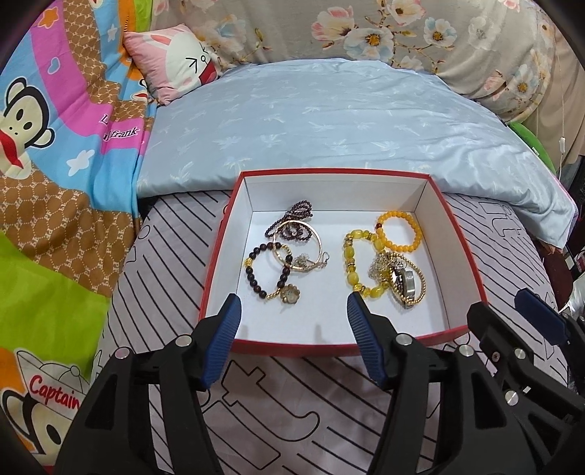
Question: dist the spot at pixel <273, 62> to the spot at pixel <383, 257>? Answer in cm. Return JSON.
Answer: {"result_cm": 96.3}

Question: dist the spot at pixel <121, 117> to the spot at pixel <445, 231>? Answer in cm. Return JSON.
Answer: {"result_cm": 67.4}

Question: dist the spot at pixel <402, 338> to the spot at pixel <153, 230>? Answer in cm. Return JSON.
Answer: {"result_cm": 32.5}

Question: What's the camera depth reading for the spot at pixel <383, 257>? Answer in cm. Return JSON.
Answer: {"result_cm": 22.7}

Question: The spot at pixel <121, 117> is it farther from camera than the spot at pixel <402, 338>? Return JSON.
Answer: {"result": true}

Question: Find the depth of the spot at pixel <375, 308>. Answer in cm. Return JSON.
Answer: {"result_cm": 20.2}

